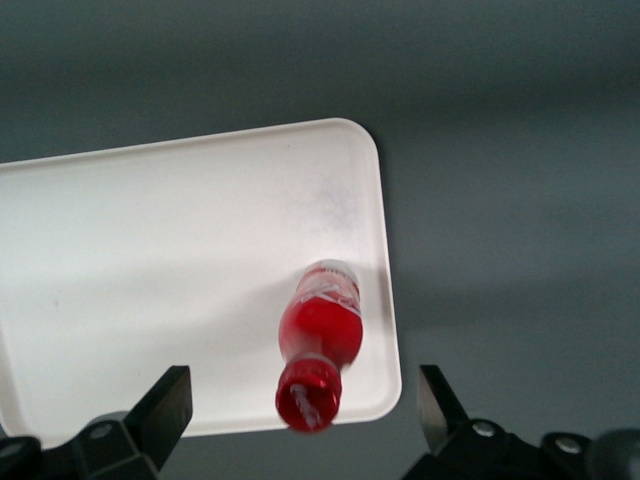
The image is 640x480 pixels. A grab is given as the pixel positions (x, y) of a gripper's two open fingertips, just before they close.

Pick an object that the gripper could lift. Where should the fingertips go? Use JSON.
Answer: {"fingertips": [[246, 379], [375, 342]]}

